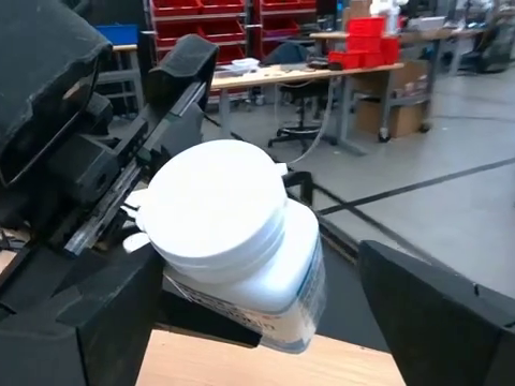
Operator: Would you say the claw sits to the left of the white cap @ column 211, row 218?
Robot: No
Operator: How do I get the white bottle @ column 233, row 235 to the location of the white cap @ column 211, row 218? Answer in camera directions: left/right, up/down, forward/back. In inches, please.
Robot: 0.2in to the left, 0.2in up, 0.2in forward
